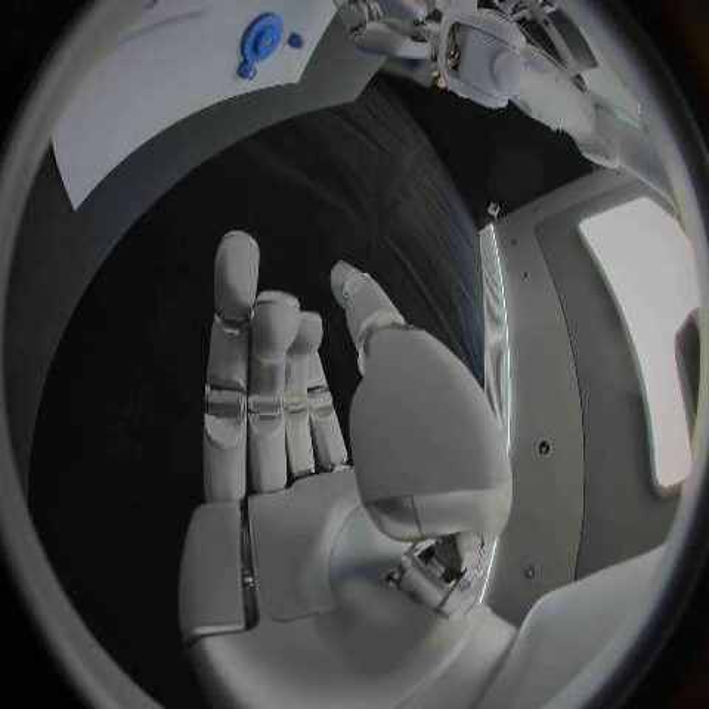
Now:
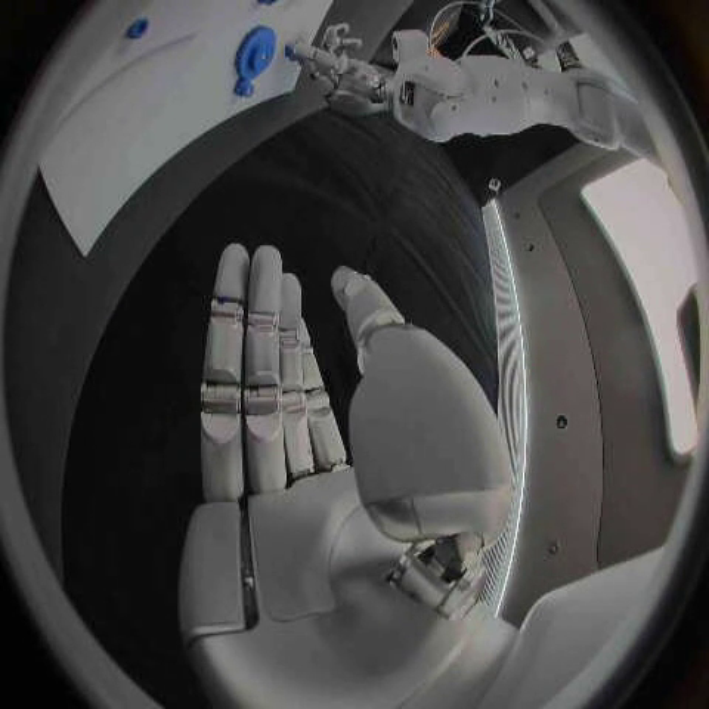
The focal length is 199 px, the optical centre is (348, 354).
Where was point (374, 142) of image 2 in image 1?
[378, 150]
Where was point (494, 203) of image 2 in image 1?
[491, 227]
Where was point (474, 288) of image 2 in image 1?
[465, 307]
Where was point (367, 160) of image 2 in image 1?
[368, 166]
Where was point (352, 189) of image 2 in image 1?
[350, 192]
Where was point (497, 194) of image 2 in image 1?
[495, 219]
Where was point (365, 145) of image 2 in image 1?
[368, 151]
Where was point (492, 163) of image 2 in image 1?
[493, 187]
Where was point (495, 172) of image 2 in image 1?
[495, 197]
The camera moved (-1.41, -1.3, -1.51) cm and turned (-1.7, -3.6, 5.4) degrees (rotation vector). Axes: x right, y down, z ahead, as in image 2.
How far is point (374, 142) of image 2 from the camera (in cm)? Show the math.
Same point in image 1: (378, 150)
Lens distortion: small
Without the rotation = (378, 150) rotated by (1.7, 3.6, -5.4) degrees = (372, 133)
Disparity in y = 133 - 142 = -9 px, too small to triangulate
Estimated depth ≈ 97.7 cm
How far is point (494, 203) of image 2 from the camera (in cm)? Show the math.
Same point in image 1: (491, 227)
Lens distortion: too large to triangulate
Estimated depth ≈ 186.8 cm
